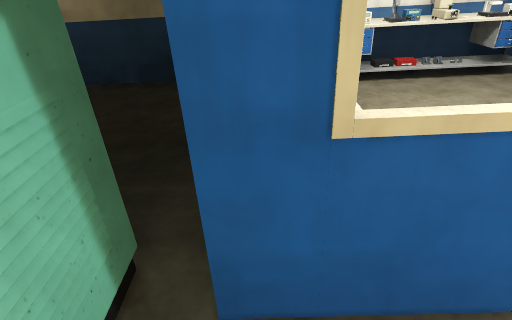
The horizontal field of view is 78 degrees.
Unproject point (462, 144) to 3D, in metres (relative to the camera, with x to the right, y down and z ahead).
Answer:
(0.720, -0.054, 1.094)

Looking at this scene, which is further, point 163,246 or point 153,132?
point 153,132

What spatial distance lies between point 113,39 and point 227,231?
5.150 meters

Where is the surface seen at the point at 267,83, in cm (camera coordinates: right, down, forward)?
(3.6, -24.2, 99.2)

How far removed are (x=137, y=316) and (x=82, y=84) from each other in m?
1.181

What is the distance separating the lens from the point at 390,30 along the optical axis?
5.187 meters

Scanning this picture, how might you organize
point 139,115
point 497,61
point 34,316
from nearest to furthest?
point 34,316 → point 139,115 → point 497,61

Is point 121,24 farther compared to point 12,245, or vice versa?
point 121,24

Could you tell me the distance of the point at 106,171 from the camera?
1517 millimetres

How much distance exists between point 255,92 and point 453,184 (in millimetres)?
822

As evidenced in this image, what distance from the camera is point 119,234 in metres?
1.622

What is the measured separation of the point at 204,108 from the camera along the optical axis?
1.035 metres

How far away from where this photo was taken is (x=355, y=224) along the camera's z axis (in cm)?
127.7

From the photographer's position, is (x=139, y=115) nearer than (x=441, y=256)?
No

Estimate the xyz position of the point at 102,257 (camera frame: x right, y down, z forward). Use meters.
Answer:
(-0.704, 0.447, 1.439)

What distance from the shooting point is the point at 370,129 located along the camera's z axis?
105.5 cm

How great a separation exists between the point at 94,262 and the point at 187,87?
0.909m

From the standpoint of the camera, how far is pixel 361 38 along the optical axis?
912mm

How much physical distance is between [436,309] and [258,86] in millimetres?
1418

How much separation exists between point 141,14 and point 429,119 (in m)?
5.229

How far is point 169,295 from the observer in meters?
1.734

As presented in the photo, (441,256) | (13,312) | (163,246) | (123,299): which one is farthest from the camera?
(163,246)

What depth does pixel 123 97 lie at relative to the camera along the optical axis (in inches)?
194.15
